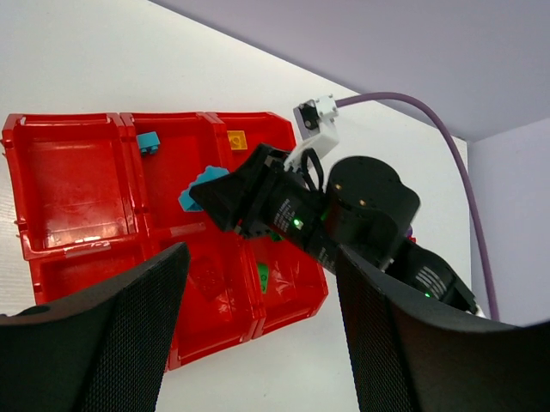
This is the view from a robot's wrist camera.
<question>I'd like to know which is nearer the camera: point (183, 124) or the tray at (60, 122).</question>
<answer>tray at (60, 122)</answer>
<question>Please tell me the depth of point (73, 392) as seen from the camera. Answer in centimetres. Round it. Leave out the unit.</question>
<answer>7</answer>
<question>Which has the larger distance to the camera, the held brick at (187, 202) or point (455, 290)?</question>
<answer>held brick at (187, 202)</answer>
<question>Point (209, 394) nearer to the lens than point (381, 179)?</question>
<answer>No</answer>
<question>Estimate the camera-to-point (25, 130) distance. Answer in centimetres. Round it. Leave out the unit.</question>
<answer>39</answer>
